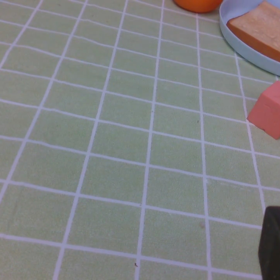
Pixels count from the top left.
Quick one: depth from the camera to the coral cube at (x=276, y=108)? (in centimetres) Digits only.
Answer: 31.7
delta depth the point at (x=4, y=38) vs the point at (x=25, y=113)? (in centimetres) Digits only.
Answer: 6.3
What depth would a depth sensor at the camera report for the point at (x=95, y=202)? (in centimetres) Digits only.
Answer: 24.4
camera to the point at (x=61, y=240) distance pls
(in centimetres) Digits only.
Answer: 22.1
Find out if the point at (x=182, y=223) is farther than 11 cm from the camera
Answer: Yes.
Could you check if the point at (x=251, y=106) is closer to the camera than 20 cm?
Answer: No.
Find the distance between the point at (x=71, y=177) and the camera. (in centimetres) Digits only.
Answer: 25.5
